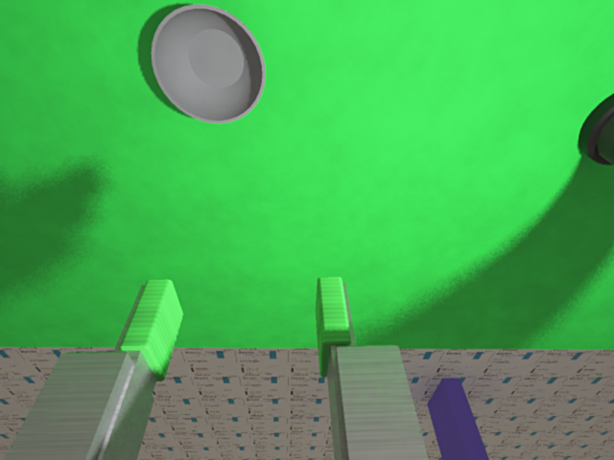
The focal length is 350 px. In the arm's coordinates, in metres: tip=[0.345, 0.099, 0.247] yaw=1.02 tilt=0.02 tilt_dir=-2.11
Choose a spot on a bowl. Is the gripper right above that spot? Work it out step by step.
Bowl: pixel (208, 63)
Where the gripper would land: (280, 67)
Error right in the image: about -0.071 m
Error up in the image: about 0.003 m
Image right, in the arm's axes = (cos(yaw), sin(yaw)) = (cos(1.02), sin(1.02)) = (0.523, 0.852)
Image up, in the arm's axes = (-sin(yaw), cos(yaw)) = (-0.852, 0.523)
Move = error right * image right + error up * image up = -0.071 * (0.523, 0.852) + 0.003 * (-0.852, 0.523) = (-0.040, -0.059) m
Goal = tip + move = (0.345, 0.099) + (-0.040, -0.059) = (0.305, 0.040) m
Length of the move = sqrt((-0.040)^2 + (-0.059)^2) = 0.071 m
Lined up (within 0.02 m)? 0.071 >= 0.02, so no
